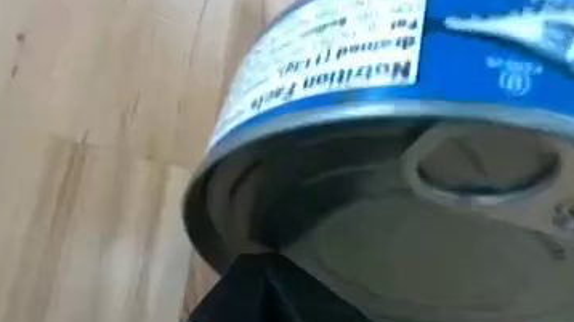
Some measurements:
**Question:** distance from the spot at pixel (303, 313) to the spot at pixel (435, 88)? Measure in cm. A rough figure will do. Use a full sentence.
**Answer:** The segment joining the spot at pixel (303, 313) and the spot at pixel (435, 88) has a length of 4 centimeters.

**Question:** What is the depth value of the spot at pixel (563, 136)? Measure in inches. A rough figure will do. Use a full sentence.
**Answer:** The distance from the camera to the spot at pixel (563, 136) is 3 inches.

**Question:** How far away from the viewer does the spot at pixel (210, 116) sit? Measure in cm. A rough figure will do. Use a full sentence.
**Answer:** The range from the camera to the spot at pixel (210, 116) is 15 centimeters.

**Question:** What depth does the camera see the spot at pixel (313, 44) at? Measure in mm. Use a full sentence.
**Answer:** From where the picture was taken, the spot at pixel (313, 44) is about 79 millimeters away.

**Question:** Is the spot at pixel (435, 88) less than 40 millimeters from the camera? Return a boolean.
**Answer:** False

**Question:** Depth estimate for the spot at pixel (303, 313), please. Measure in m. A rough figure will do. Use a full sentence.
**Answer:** The camera is separated from the spot at pixel (303, 313) by 0.08 meters.

